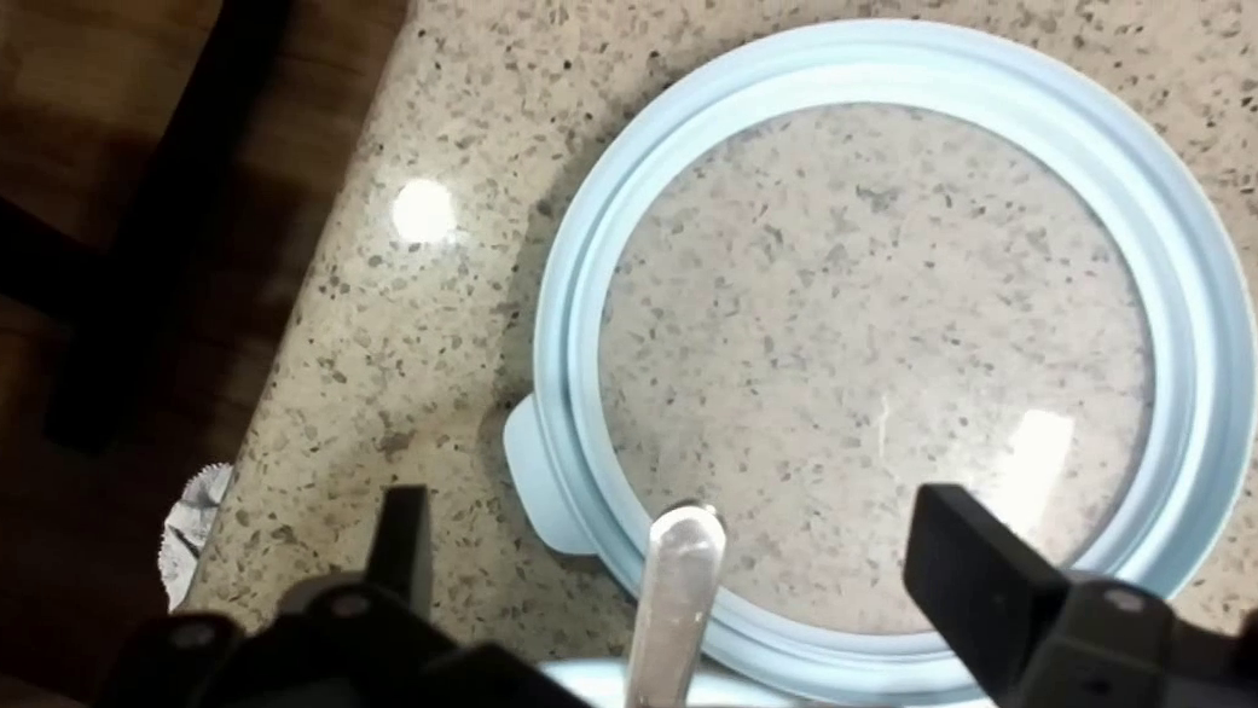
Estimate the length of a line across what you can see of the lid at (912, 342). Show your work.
Actual span ≈ 15.3 cm
Edge pixels: (626, 477), (1115, 247)
Span in the image = √((1115 − 626)² + (477 − 247)²) = 540 px
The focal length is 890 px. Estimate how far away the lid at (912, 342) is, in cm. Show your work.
Distance from the camera = focal length × actual span / span in the image = 890 × 15.3 / 540 = 25.2 cm
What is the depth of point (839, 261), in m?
0.257
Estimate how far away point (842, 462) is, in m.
0.250
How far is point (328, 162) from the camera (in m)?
1.196
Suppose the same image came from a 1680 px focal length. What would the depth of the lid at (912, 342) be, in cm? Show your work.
Distance from the camera = focal length × actual span / span in the image = 1680 × 15.3 / 540 = 47.6 cm
